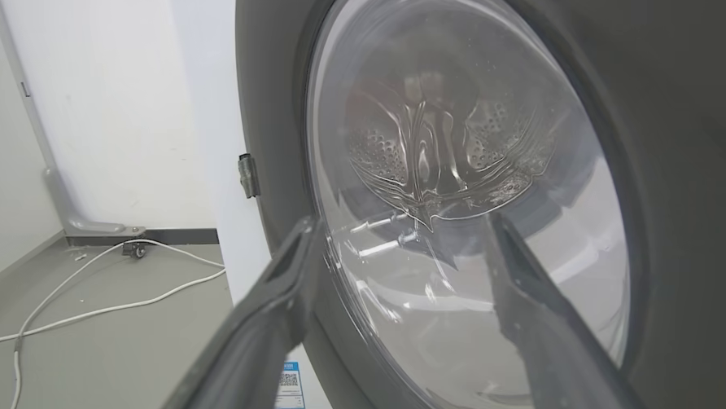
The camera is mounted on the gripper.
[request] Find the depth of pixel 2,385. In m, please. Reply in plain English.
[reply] In this image, the depth of pixel 2,385 is roughly 0.801 meters.
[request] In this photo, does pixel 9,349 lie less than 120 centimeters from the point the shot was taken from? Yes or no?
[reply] yes
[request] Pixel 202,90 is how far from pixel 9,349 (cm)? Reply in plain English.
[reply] The distance separating pixel 9,349 and pixel 202,90 is roughly 83.5 centimeters.
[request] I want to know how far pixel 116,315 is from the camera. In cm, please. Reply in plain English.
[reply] Pixel 116,315 appears at a camera distance of 97.1 centimeters.
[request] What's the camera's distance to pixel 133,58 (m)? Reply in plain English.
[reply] In this image, the depth of pixel 133,58 is roughly 1.001 meters.
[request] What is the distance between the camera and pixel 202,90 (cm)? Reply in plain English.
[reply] In camera coordinates, pixel 202,90 has a depth of 44.0 centimeters.
